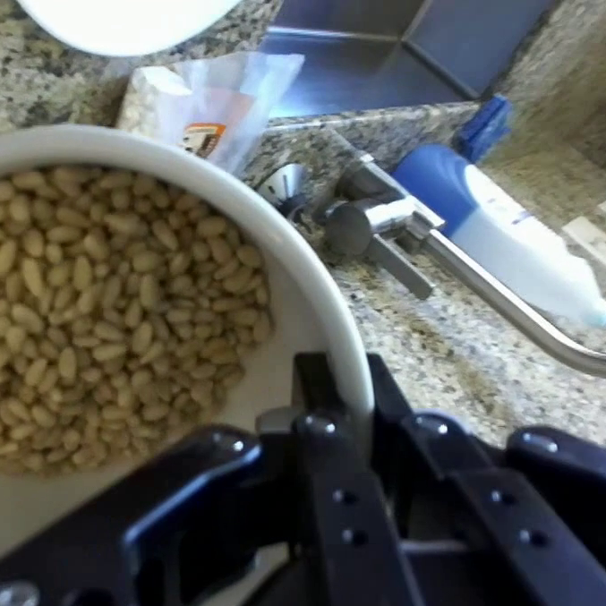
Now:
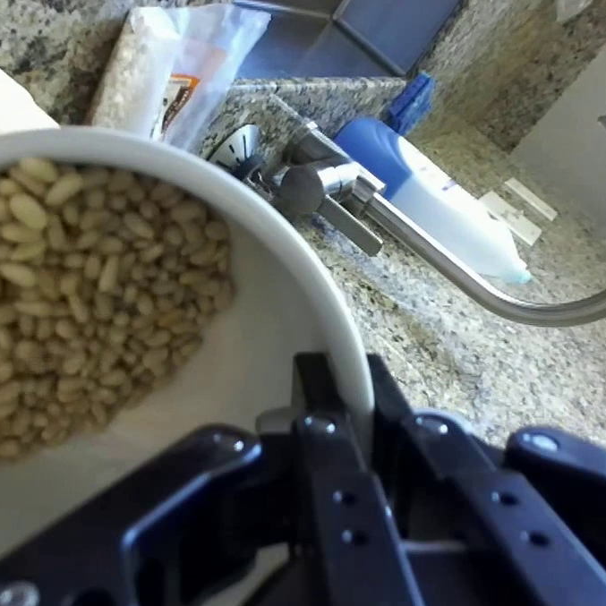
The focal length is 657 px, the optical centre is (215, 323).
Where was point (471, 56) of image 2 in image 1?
[557, 73]
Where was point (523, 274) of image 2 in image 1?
[604, 314]
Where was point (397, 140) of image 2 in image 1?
[465, 168]
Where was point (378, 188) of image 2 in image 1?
[436, 224]
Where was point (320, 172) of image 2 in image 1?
[369, 210]
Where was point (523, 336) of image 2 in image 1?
[601, 383]
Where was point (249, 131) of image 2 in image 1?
[291, 170]
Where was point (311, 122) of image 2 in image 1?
[366, 154]
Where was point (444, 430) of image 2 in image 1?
on the gripper
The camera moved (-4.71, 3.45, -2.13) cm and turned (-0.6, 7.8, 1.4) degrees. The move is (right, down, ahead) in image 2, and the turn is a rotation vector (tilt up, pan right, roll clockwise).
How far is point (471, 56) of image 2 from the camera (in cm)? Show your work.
Match in image 1: (557, 73)
Lens distortion: small
Corrected for the turn = (557, 73) rotated by (0.6, -7.8, -1.4) degrees = (446, 73)
Parallax in x = 446 - 471 = -25 px
Pixels from centre = 446 - 215 = 231 px
Depth = (focal length * move right - pixels from centre * move ahead) / parallax = (657 * (-4.71) - 231 * (-2.13)) / (-25) = (-3094.47 - (-492.03)) / (-25) = -2602.44 / (-25) = 104.1 cm
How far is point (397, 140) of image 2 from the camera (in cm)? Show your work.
Match in image 1: (465, 168)
Lens distortion: small
Corrected for the turn = (465, 168) rotated by (0.6, -7.8, -1.4) degrees = (364, 162)
Parallax in x = 364 - 397 = -33 px
Pixels from centre = 364 - 215 = 149 px
Depth = (focal length * move right - pixels from centre * move ahead) / parallax = (657 * (-4.71) - 149 * (-2.13)) / (-33) = (-3094.47 - (-317.37)) / (-33) = -2777.1 / (-33) = 84.2 cm
